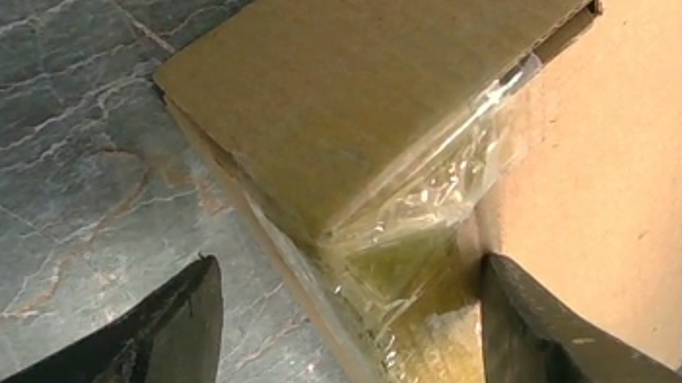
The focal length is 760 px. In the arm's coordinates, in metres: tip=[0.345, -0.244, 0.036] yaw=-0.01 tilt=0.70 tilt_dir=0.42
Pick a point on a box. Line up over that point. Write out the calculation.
Box: pixel (469, 82)
Going straight down, the gripper lands at: (345, 276)
Gap right in the picture ~ 0.010 m
Gap up in the picture ~ 0.048 m
Picture right, in the arm's axes = (cos(yaw), sin(yaw)) = (cos(-0.01), sin(-0.01)) = (1.000, -0.010)
Picture up, in the arm's axes = (-sin(yaw), cos(yaw)) = (0.010, 1.000)
Move = gap right * picture right + gap up * picture up = 0.010 * (1.000, -0.010) + 0.048 * (0.010, 1.000) = (0.010, 0.048) m
Goal = tip + move = (0.345, -0.244) + (0.010, 0.048) = (0.355, -0.196) m
Length of the move = sqrt(0.010**2 + 0.048**2) = 0.049 m
Lined up before moving (within 0.02 m)? 0.049 >= 0.02, so no
